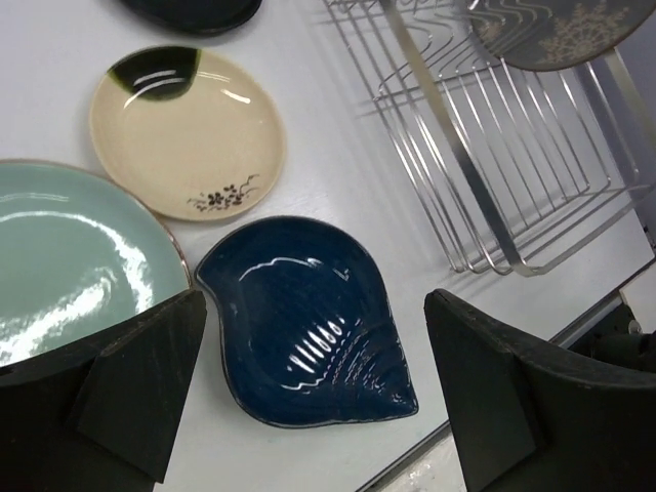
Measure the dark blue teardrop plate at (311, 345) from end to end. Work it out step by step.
True size ≈ 16.6 cm
Endpoints: (272, 219), (331, 424)
Apparent size = √((331 - 272)² + (424 - 219)²) = 213 px
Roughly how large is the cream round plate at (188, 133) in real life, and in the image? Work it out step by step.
True size ≈ 15.0 cm
Endpoints: (109, 71), (266, 192)
Apparent size = √((266 - 109)² + (192 - 71)²) = 198 px
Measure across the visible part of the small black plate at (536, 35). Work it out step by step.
True size ≈ 16.1 cm
Endpoints: (477, 35), (628, 35)
Apparent size = 628 - 477 = 151 px
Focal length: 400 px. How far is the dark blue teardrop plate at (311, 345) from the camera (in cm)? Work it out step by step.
Depth = focal length × true size / apparent size = 400 × 16.6 / 213 = 31.2 cm
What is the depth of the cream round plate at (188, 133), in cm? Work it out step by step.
Depth = focal length × true size / apparent size = 400 × 15.0 / 198 = 30.3 cm
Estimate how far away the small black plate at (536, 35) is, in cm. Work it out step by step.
Depth = focal length × true size / apparent size = 400 × 16.1 / 151 = 42.6 cm
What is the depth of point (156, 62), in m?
0.323
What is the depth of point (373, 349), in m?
0.340
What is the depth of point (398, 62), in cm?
45.9
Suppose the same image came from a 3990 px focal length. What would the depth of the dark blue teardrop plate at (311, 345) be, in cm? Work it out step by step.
Depth = focal length × true size / apparent size = 3990 × 16.6 / 213 = 311.0 cm
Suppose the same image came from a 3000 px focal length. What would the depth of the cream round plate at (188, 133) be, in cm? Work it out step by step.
Depth = focal length × true size / apparent size = 3000 × 15.0 / 198 = 227.3 cm
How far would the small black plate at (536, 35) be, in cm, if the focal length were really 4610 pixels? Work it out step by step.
Depth = focal length × true size / apparent size = 4610 × 16.1 / 151 = 491.5 cm
